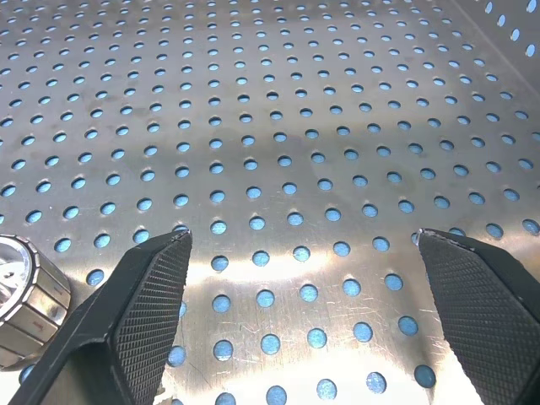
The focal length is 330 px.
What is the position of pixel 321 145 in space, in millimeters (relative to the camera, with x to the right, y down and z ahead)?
(27, -28, 165)

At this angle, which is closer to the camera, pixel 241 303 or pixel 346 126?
pixel 241 303

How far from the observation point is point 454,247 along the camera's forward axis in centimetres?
8.4

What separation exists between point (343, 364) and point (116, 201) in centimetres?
11.4

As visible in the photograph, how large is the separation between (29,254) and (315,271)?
10.1cm

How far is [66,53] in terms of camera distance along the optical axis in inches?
8.66

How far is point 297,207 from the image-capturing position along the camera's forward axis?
0.477 ft

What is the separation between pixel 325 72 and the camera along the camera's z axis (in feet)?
0.659

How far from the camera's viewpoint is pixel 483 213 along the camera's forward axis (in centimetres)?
14.2

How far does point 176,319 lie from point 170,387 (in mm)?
37

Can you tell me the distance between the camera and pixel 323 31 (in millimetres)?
223

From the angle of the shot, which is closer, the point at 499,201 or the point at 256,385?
the point at 256,385

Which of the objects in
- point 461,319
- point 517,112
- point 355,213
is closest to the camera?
point 461,319

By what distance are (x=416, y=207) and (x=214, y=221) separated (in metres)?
0.087

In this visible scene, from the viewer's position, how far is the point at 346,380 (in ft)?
0.359

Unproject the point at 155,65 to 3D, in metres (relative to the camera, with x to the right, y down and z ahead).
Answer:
(-0.069, -0.085, 0.207)

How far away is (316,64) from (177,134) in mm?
95

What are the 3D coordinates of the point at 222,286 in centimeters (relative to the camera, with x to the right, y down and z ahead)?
(-1.7, 3.2, 12.7)

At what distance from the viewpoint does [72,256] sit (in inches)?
5.33

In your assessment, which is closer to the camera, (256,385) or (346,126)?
(256,385)

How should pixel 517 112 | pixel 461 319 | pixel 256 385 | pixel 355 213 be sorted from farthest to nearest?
pixel 517 112 > pixel 355 213 > pixel 256 385 > pixel 461 319

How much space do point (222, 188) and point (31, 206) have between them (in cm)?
8.6

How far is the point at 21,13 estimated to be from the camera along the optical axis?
0.844ft
